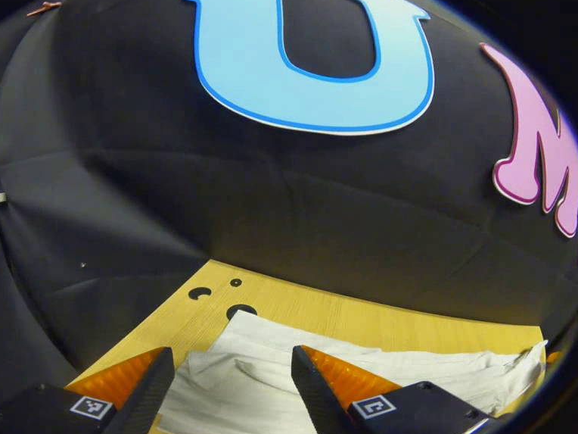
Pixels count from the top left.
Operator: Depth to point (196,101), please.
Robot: approx. 0.277 metres
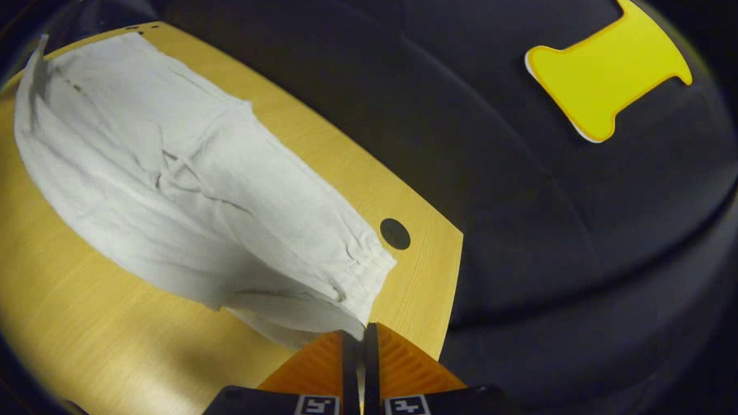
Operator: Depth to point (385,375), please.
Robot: approx. 0.080 metres
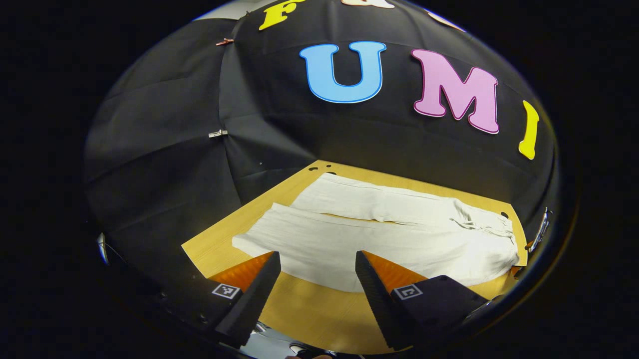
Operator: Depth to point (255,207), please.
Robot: approx. 0.494 metres
